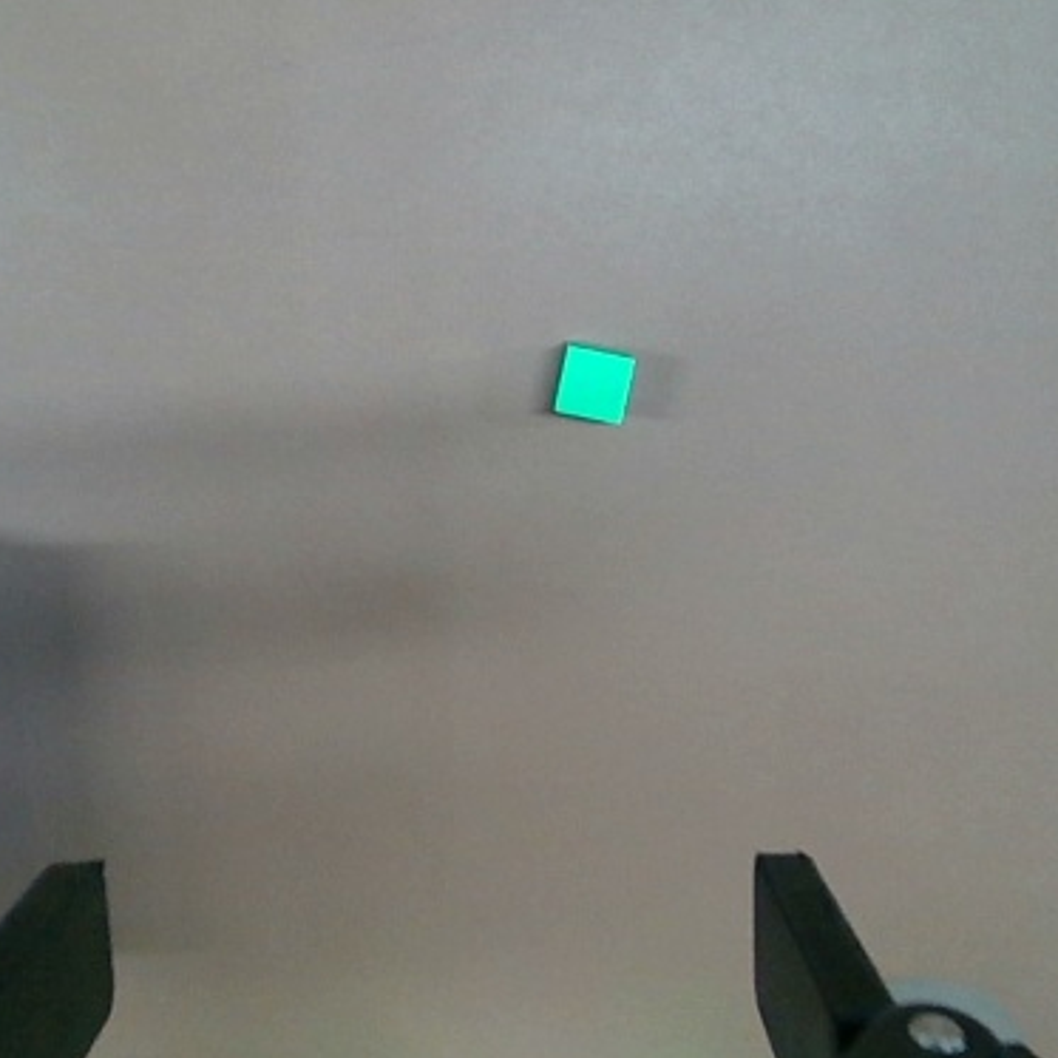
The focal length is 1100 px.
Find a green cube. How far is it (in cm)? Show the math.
Position in the image: (597, 375)
Endpoints: (559, 377), (628, 392)
Span in the image = sqrt((628 - 559)^2 + (392 - 377)^2) = 71 px
Physical span ≈ 3.7 cm
Depth = focal length * physical span / span in the image = 1100 * 3.7 / 71 = 57.3 cm
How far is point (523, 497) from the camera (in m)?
0.61
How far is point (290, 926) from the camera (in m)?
0.68
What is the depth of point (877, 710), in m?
0.63
